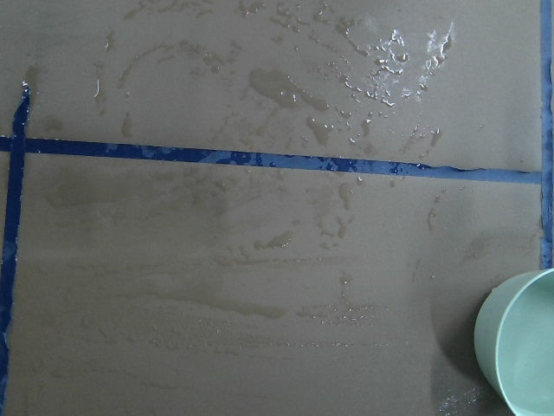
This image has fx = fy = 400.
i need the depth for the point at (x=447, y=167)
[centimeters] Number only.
31.0
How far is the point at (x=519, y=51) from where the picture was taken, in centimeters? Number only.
32.0
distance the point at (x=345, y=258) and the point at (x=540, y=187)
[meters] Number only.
0.167
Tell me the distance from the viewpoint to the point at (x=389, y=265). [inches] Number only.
11.9
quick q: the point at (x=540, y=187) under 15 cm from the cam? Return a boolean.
false
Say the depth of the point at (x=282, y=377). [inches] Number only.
11.4
